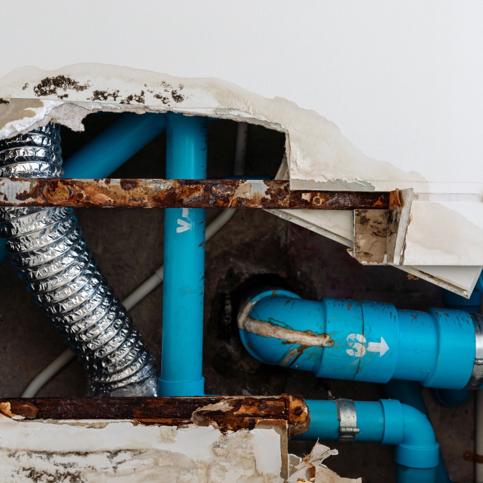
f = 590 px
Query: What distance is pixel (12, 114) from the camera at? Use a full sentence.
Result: Seen from the camera, pixel (12, 114) lies at a depth of 72.9 centimeters.
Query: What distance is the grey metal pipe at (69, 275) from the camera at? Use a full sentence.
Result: Seen from the camera, the grey metal pipe at (69, 275) lies at a depth of 82.1 centimeters.
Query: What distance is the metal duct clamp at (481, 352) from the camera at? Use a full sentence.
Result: Seen from the camera, the metal duct clamp at (481, 352) lies at a depth of 93.6 centimeters.
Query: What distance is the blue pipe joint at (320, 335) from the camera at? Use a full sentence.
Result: Seen from the camera, the blue pipe joint at (320, 335) lies at a depth of 91.8 centimeters.
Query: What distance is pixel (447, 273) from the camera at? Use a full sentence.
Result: Seen from the camera, pixel (447, 273) lies at a depth of 79.8 centimeters.
